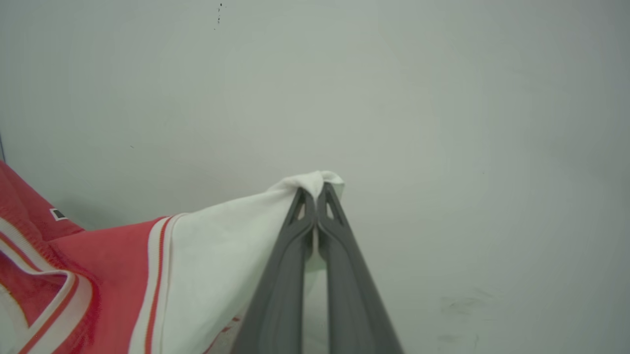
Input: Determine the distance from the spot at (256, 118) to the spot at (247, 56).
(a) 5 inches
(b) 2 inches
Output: a
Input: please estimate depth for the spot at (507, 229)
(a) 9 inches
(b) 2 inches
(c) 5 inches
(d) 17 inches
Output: d
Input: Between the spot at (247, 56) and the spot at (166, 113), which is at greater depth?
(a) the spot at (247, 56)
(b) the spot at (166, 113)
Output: b
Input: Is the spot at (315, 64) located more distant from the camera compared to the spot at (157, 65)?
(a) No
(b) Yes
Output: a
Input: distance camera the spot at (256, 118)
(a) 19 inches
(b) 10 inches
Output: a
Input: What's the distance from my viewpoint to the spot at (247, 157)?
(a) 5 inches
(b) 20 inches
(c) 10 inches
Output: b
